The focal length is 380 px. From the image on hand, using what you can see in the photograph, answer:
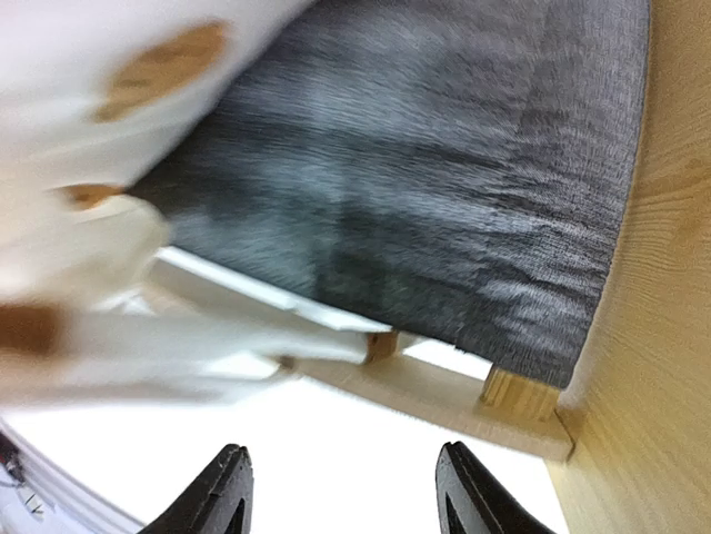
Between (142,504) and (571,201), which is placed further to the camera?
(142,504)

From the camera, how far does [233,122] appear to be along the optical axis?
0.605 feet

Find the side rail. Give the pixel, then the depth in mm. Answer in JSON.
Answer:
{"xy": [444, 394], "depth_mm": 143}

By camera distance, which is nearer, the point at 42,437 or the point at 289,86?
the point at 289,86

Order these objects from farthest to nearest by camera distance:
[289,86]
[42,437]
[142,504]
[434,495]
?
[42,437] > [142,504] > [434,495] > [289,86]

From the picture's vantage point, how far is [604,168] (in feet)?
0.405

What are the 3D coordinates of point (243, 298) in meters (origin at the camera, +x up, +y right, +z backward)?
(-0.014, -0.048, -0.170)

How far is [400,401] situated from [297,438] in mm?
149

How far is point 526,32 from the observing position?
13.6 cm

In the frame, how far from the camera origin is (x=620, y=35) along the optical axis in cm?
11.6

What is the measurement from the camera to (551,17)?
12.9 centimetres

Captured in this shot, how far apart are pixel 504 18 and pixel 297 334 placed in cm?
16.8

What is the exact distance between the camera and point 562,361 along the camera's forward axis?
13.1 centimetres

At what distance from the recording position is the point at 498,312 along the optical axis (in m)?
0.142

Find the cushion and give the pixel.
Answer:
(101, 78)

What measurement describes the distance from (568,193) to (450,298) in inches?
2.54

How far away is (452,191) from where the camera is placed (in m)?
0.152

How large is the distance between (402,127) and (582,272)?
9.6cm

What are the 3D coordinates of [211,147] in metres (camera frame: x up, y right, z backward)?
(0.064, -0.072, -0.187)
